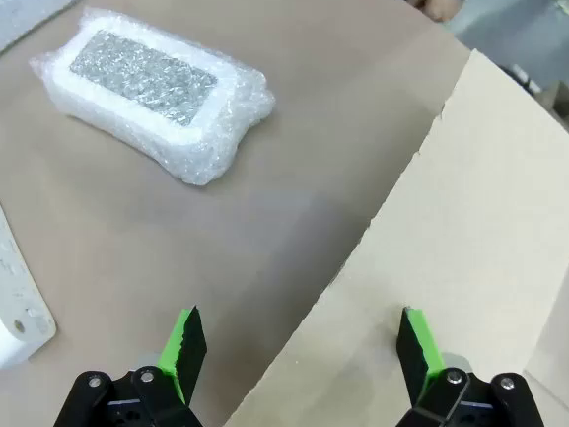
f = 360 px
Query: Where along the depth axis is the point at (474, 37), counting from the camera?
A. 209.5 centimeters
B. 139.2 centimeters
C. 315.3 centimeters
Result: B
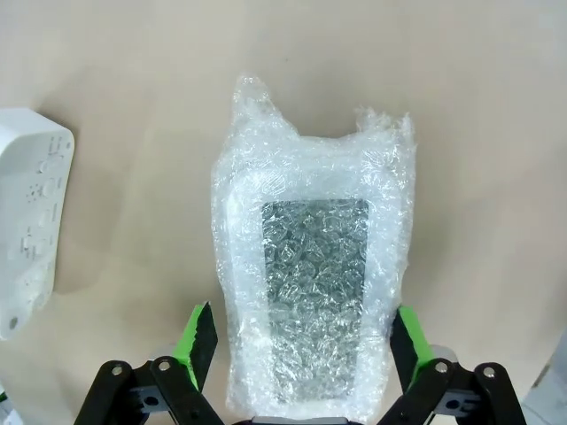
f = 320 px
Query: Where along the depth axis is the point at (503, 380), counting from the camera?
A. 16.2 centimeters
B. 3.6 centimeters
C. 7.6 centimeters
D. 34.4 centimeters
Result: C
